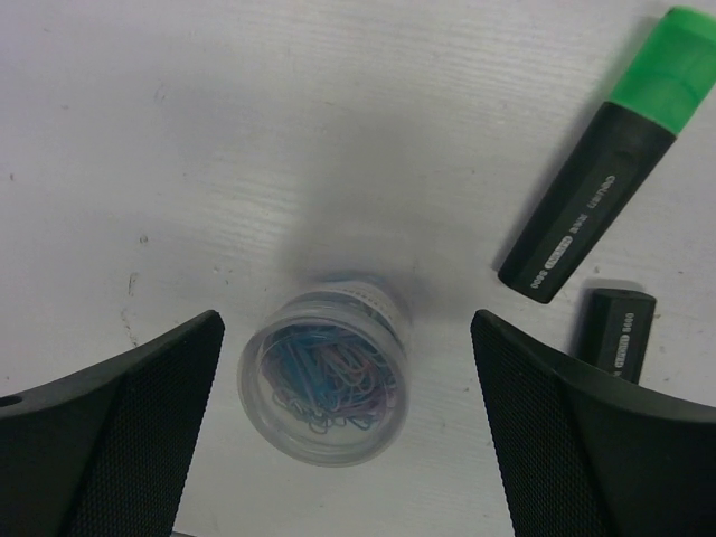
What's the distance from my viewpoint to the spot at (631,342)?
Approximately 16.9 cm.
please estimate depth for the spot at (46,270)
Approximately 20.0 cm.
How far into the scene is the spot at (374,236), counting from the camera?
Approximately 18.0 cm.
Is the spot at (590,318) less than 10 cm away from where the picture was taken?
No.
What's the depth to the spot at (133,103)?
Approximately 17.2 cm.
Measure the straight-line distance from the spot at (590,318) to the spot at (631,342).
Approximately 1.7 cm.
I'd like the distance from the camera to the spot at (542,295).
Approximately 16.9 cm.
